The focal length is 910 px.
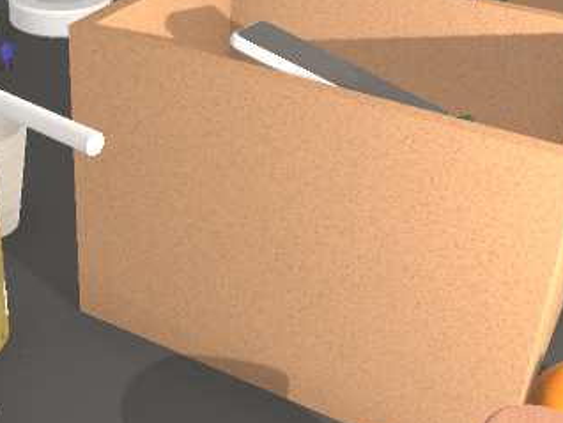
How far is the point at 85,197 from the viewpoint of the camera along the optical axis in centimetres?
59.9

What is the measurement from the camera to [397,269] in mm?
514

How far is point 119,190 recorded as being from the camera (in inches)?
22.92

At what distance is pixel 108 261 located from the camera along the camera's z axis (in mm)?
618

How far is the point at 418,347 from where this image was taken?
0.534 metres

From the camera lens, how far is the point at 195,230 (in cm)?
56.9

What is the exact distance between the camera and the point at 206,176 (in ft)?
1.785

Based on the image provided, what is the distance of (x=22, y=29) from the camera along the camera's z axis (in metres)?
1.067

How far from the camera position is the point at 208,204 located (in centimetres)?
55.4
